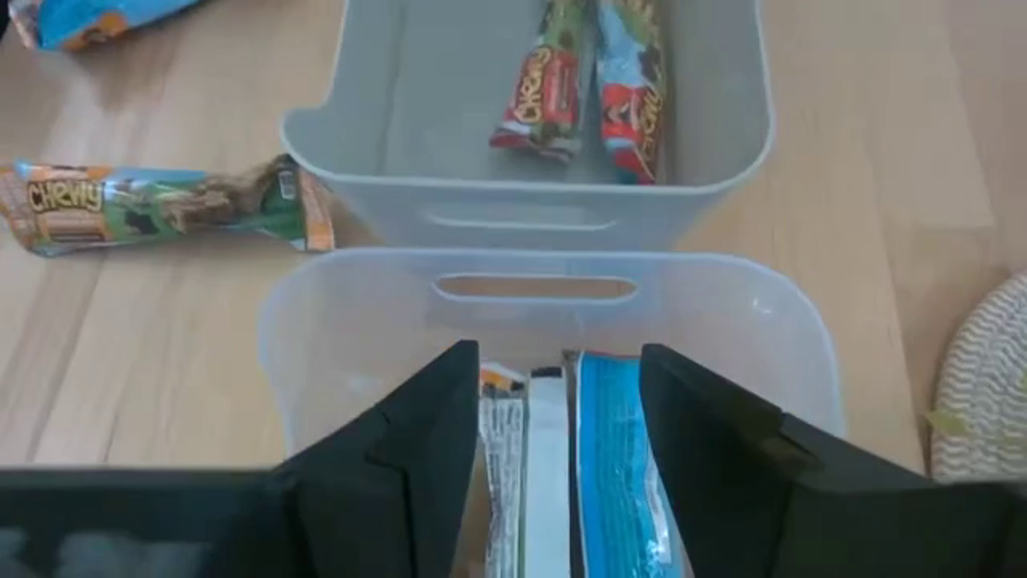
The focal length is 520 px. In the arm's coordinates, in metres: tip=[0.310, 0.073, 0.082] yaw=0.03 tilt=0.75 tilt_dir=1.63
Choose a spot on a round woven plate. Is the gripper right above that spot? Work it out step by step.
Round woven plate: pixel (979, 416)
Where the gripper would land: (554, 423)
Offset right in the picture ≈ 0.152 m
Offset up in the picture ≈ 0.003 m
Picture right, in the arm's axes = (cos(yaw), sin(yaw)) = (cos(0.03), sin(0.03)) = (1.000, 0.030)
Picture up, in the arm's axes = (-sin(yaw), cos(yaw)) = (-0.030, 1.000)
Move = offset right × picture right + offset up × picture up = 0.152 × (1.000, 0.030) + 0.003 × (-0.030, 1.000) = (0.152, 0.008) m
New position = tip + move = (0.310, 0.073) + (0.152, 0.008) = (0.462, 0.081) m
Length of the move = √(0.152² + 0.008²) = 0.152 m
Lined up (within 0.02 m)? 0.152 ≥ 0.02, so no
